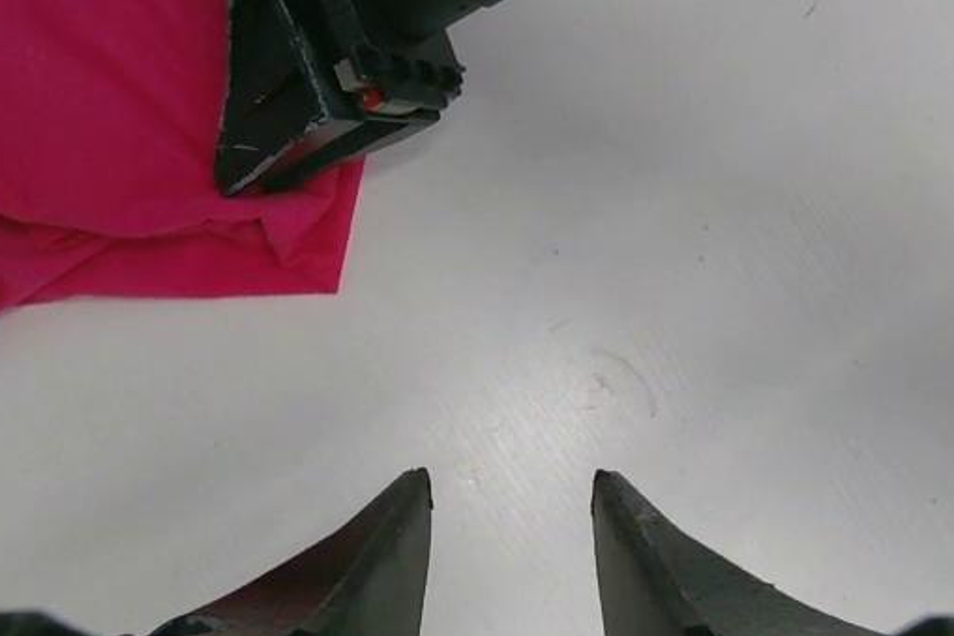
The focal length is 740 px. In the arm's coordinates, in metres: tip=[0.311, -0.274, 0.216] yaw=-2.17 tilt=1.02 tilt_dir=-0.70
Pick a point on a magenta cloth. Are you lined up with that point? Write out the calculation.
Magenta cloth: pixel (70, 57)
Where the gripper would land if lowered straight down: (443, 490)
Offset right in the picture ≈ -0.157 m
Offset up in the picture ≈ 0.173 m
Picture right, in the arm's axes = (cos(yaw), sin(yaw)) = (cos(-2.17), sin(-2.17)) = (-0.564, -0.826)
Picture up, in the arm's axes = (-sin(yaw), cos(yaw)) = (0.826, -0.564)
Move = offset right × picture right + offset up × picture up = -0.157 × (-0.564, -0.826) + 0.173 × (0.826, -0.564) = (0.231, 0.032) m
New position = tip + move = (0.311, -0.274) + (0.231, 0.032) = (0.542, -0.242) m
Distance to move = √(0.231² + 0.032²) = 0.233 m
Lined up (within 0.02 m)? 0.233 ≥ 0.02, so no
